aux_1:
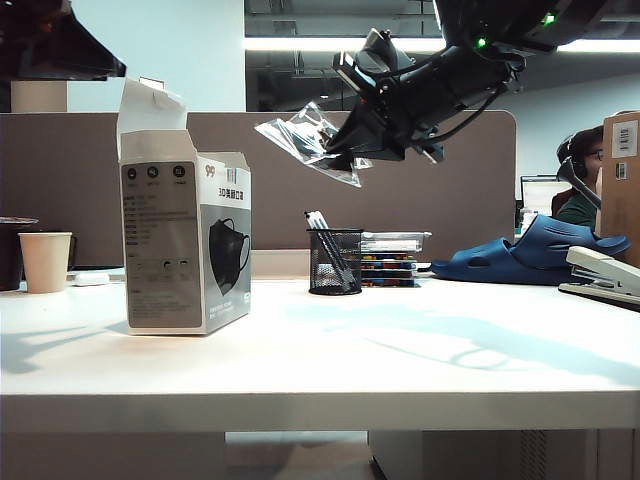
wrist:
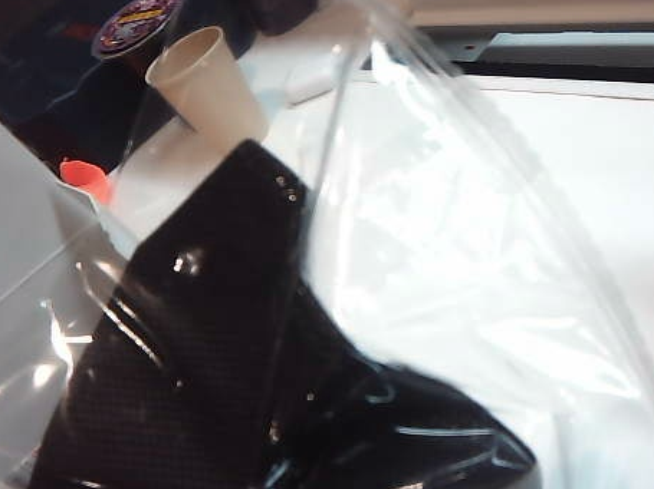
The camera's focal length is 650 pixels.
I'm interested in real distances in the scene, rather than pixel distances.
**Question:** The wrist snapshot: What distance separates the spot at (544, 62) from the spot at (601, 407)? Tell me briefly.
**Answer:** Estimated: 0.282 metres.

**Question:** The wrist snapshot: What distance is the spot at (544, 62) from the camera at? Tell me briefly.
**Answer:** It's about 0.471 metres away.

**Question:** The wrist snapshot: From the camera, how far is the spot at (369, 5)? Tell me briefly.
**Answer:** Approximately 0.677 metres.

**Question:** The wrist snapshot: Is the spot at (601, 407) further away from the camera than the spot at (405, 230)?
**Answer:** No.

